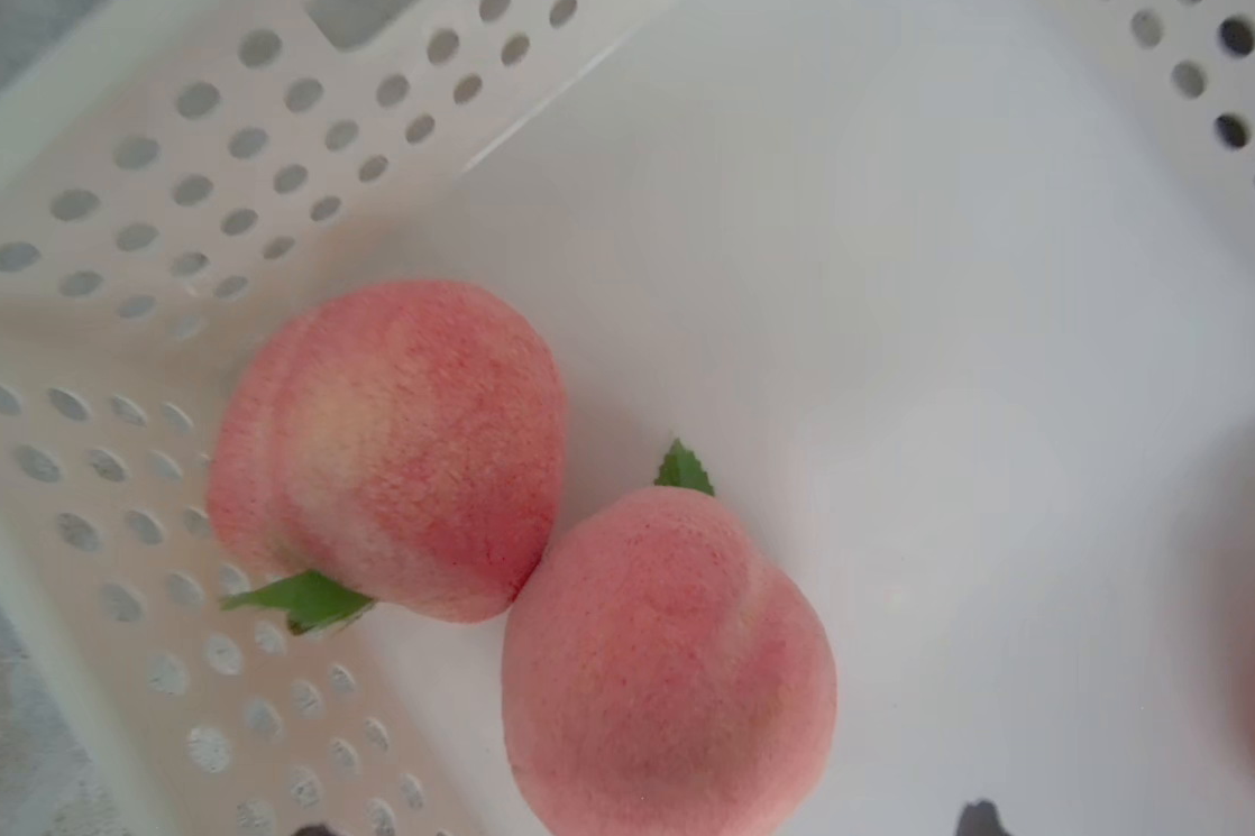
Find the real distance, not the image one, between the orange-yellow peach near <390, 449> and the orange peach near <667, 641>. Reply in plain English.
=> The actual distance between the orange-yellow peach near <390, 449> and the orange peach near <667, 641> is close to 0.056 metres.
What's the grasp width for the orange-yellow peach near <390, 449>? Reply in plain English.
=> Edge to edge, the orange-yellow peach near <390, 449> spans 0.062 metres.
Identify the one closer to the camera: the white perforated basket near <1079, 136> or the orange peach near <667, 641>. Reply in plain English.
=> When the white perforated basket near <1079, 136> and the orange peach near <667, 641> are compared by distance to the camera, the closer is the orange peach.
